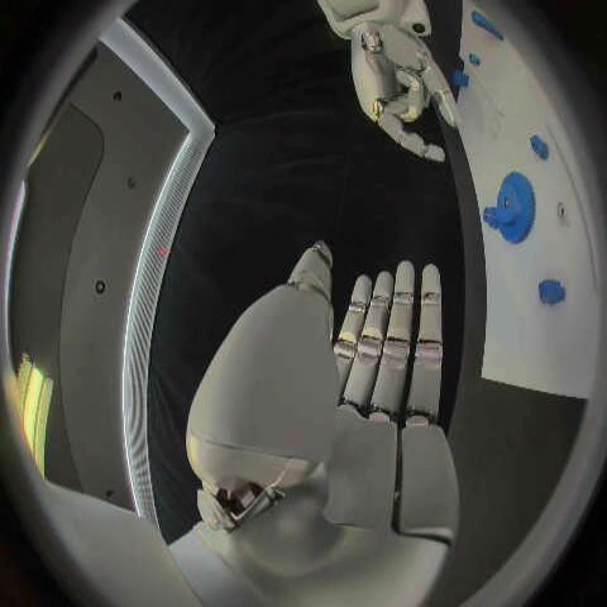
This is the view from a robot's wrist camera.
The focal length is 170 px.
The spot at pixel (374, 218) — depth?
Close to 57.0 cm.

The spot at pixel (173, 295) — depth?
Close to 80.2 cm.

The spot at pixel (367, 176) — depth?
Close to 57.4 cm.

The spot at pixel (243, 259) — depth?
Close to 66.7 cm.

The spot at pixel (310, 197) — depth?
Close to 62.4 cm.

The spot at pixel (355, 177) — depth?
Close to 58.2 cm.

how far is it the spot at pixel (367, 176) to the spot at pixel (310, 197)
Roughly 23.3 cm.

